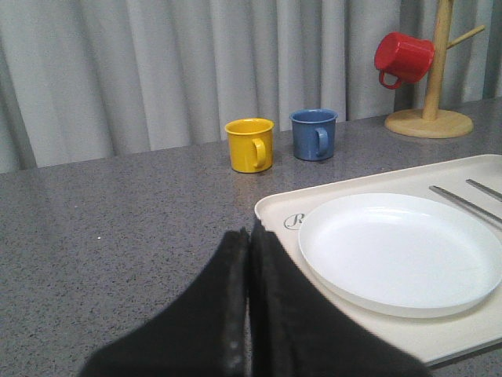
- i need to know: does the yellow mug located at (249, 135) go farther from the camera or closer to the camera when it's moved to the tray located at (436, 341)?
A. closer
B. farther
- A
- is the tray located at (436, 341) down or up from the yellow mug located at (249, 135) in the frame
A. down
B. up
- A
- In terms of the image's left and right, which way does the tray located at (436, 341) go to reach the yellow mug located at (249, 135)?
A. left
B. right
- A
